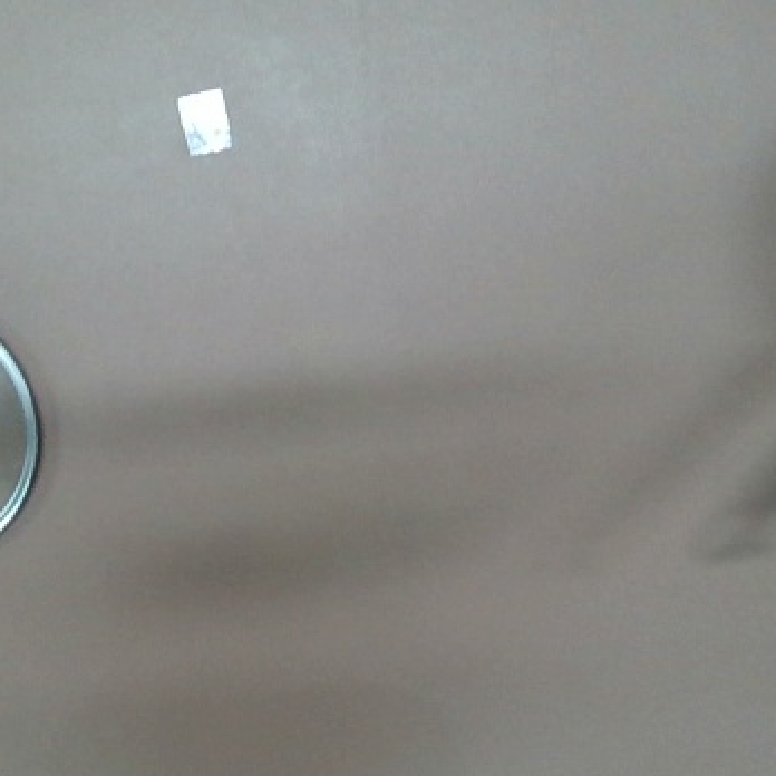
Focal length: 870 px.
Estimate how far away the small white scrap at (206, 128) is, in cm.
44.2
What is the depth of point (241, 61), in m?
0.460
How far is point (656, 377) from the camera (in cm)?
51.6
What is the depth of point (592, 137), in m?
0.478
